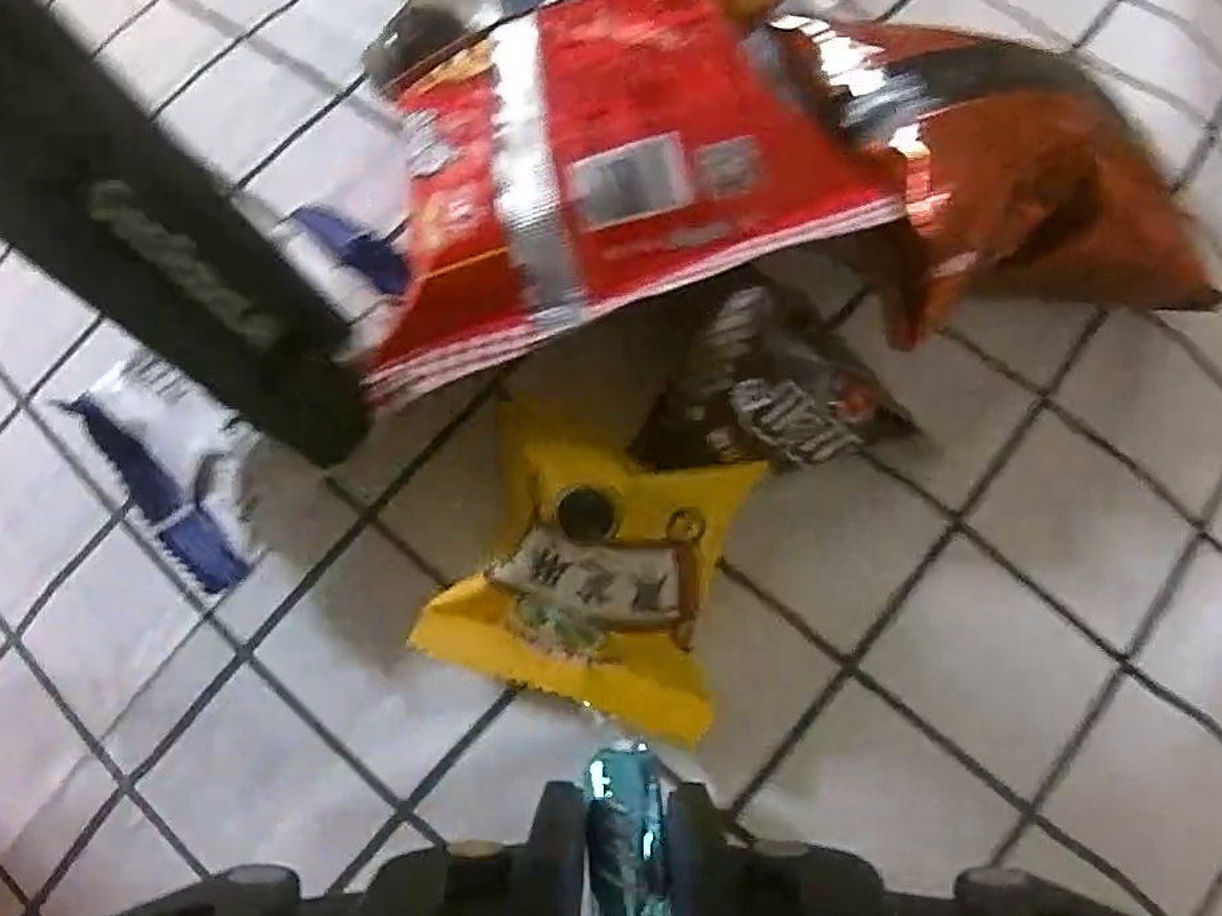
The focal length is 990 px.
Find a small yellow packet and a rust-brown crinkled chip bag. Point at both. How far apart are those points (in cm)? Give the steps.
Small yellow packet: pixel (589, 601), depth ≈ 17.1 cm
Rust-brown crinkled chip bag: pixel (1034, 191), depth ≈ 16.8 cm
Gap in the image plane ≈ 11.5 cm
Depth gap = 17.1 − 16.8 = 0.3 cm
Distance = √(gap in the image plane² + depth gap²) = √(11.5² + 0.3²) = 11.5 cm
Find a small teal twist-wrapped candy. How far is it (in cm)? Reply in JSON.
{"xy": [627, 800], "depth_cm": 12.6}
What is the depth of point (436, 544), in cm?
19.7
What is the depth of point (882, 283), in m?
0.175
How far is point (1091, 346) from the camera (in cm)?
20.7
